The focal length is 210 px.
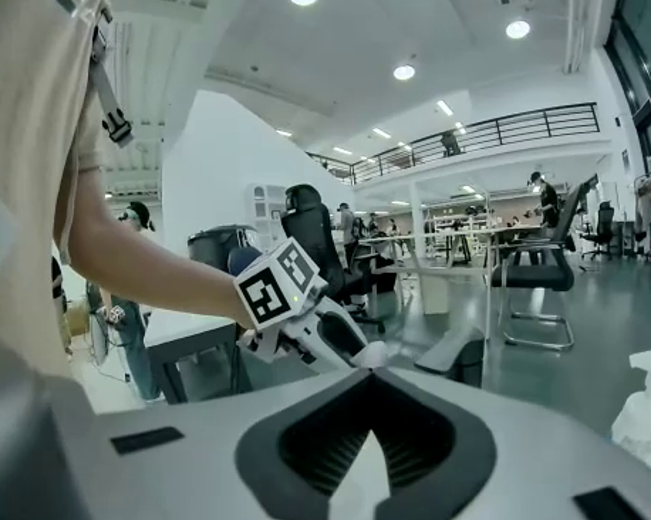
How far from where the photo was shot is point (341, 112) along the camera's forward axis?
6966 mm

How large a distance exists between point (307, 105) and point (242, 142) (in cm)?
467.6

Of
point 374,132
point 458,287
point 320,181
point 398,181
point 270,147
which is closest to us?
point 458,287

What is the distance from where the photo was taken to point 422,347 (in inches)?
50.03

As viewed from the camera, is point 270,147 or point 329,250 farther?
point 270,147

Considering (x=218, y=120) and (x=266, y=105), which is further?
(x=266, y=105)

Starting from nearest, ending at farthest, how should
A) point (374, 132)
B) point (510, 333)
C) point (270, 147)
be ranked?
point (510, 333) → point (270, 147) → point (374, 132)

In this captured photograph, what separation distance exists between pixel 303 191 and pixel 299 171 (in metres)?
3.434

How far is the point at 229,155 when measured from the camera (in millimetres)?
3258

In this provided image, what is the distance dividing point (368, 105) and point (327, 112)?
5.095 feet

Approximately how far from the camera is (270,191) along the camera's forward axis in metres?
3.840

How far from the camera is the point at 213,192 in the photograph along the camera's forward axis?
9.900 ft

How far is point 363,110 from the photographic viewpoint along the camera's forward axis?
663.8cm

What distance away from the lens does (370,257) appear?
4.887 ft

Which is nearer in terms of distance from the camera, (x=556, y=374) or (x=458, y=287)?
(x=556, y=374)

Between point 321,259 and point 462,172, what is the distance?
5.352 meters

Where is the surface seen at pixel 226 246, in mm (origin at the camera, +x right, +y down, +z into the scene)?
(-1028, -139, 2218)

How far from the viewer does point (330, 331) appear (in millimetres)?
306

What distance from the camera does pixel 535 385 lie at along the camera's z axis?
62.0 cm

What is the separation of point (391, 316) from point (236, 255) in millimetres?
1655

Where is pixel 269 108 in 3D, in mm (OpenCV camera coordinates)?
(-2155, -5219, 6728)

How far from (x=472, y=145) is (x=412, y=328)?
18.264 ft

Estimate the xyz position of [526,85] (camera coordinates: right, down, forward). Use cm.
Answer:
(484.4, -465.1, 304.3)
